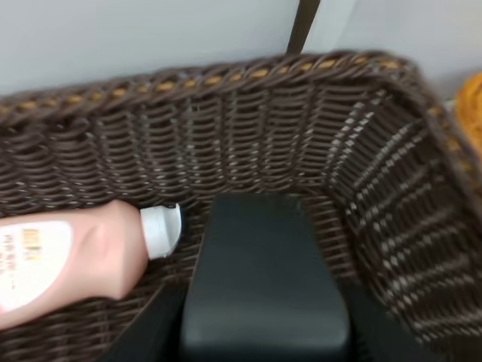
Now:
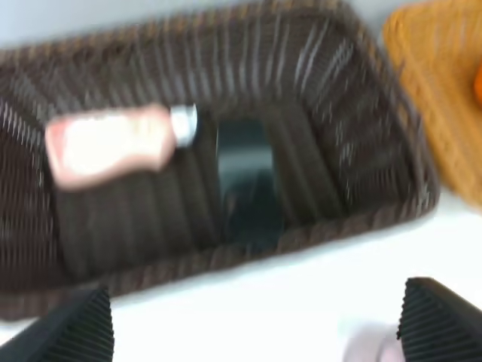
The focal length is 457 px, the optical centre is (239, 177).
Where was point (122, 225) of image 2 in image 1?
out of view
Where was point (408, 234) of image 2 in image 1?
out of view
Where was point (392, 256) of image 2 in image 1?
out of view
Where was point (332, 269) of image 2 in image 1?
out of view
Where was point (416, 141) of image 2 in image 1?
out of view
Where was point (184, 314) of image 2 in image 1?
out of view
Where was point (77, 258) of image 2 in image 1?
out of view
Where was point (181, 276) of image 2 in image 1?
out of view
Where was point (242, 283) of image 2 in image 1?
out of view
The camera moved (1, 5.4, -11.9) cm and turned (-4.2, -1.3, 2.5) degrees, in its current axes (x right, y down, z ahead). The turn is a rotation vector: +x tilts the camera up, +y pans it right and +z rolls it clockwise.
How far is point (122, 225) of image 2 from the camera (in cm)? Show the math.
Same point in image 1: out of view, so can't triangulate
Estimated depth ≈ 37.2 cm
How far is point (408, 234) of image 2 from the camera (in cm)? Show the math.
Same point in image 1: out of view, so can't triangulate
Estimated depth ≈ 37.6 cm
